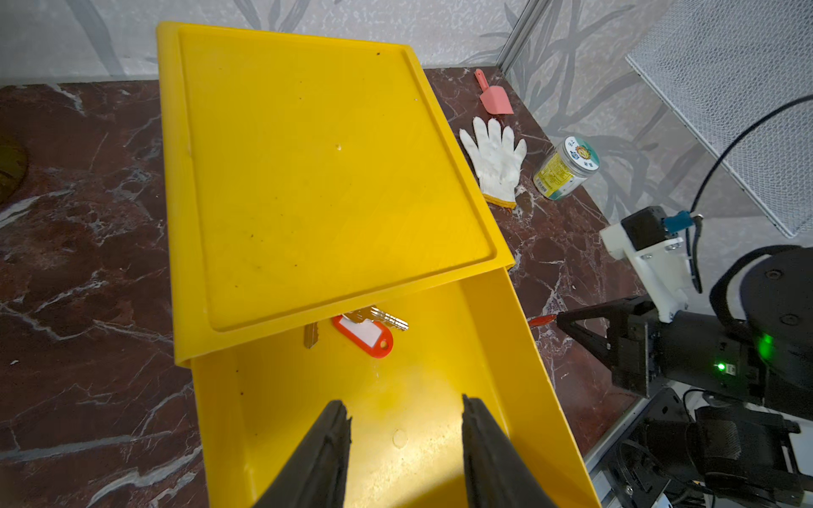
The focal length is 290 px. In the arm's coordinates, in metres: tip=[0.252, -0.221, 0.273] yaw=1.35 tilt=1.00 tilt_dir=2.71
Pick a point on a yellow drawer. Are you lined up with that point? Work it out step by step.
Yellow drawer: pixel (308, 396)
Going straight down, the gripper lands at: (376, 415)
Gap right in the picture ~ -0.030 m
Gap up in the picture ~ 0.011 m
Picture right, in the arm's axes = (cos(yaw), sin(yaw)) = (cos(1.35), sin(1.35)) = (0.219, 0.976)
Picture up, in the arm's axes = (-sin(yaw), cos(yaw)) = (-0.976, 0.219)
Move = gap right * picture right + gap up * picture up = -0.030 * (0.219, 0.976) + 0.011 * (-0.976, 0.219) = (-0.017, -0.027) m
Target = tip + move = (0.252, -0.221) + (-0.017, -0.027) = (0.235, -0.248) m
Length of the move = sqrt((-0.017)**2 + (-0.027)**2) = 0.032 m
Lined up (within 0.02 m)? 0.032 >= 0.02, so no
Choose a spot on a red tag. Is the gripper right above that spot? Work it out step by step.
Red tag: pixel (365, 337)
Going straight down, the gripper lands at: (376, 415)
Gap right in the picture ~ 0.004 m
Gap up in the picture ~ 0.047 m
Picture right, in the arm's axes = (cos(yaw), sin(yaw)) = (cos(1.35), sin(1.35)) = (0.219, 0.976)
Picture up, in the arm's axes = (-sin(yaw), cos(yaw)) = (-0.976, 0.219)
Move = gap right * picture right + gap up * picture up = 0.004 * (0.219, 0.976) + 0.047 * (-0.976, 0.219) = (-0.045, 0.014) m
Target = tip + move = (0.252, -0.221) + (-0.045, 0.014) = (0.207, -0.207) m
Length of the move = sqrt((-0.045)**2 + 0.014**2) = 0.047 m
Lined up (within 0.02 m)? 0.047 >= 0.02, so no
